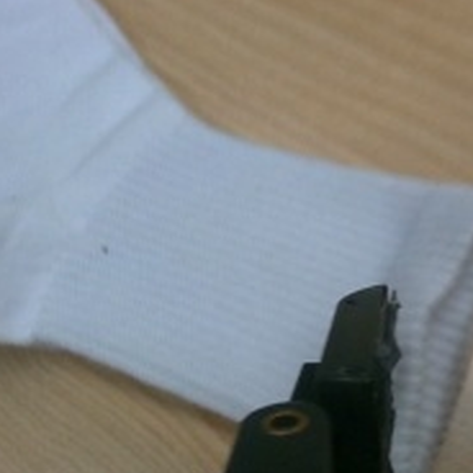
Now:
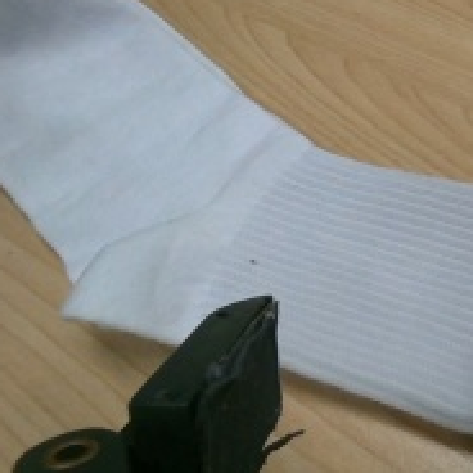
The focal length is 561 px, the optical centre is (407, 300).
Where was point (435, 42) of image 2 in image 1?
out of view
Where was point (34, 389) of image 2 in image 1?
[145, 24]
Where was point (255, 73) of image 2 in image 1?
out of view
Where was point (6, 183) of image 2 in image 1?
out of view
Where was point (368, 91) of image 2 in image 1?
out of view
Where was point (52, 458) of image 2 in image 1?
on the gripper
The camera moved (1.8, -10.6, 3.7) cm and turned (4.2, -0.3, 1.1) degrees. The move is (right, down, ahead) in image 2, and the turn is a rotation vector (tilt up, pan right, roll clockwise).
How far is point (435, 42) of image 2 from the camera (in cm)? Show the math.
Same point in image 1: out of view, so can't triangulate
Depth ~ 21.2 cm
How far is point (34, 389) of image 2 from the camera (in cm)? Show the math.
Same point in image 1: (145, 24)
Lens distortion: small
Without the rotation = (145, 24) rotated by (-4.2, 0.3, -1.1) degrees = (152, 79)
Parallax in y = 79 - 389 = -310 px
Pixels from centre = 79 - 300 = -221 px
Depth = (focal length * move down - pixels from centre * move ahead) / parallax = (561 * (-10.6) - (-221) * 3.7) / (-310) = (-5946.6 - (-817.7)) / (-310) = -5128.9 / (-310) = 16.5 cm
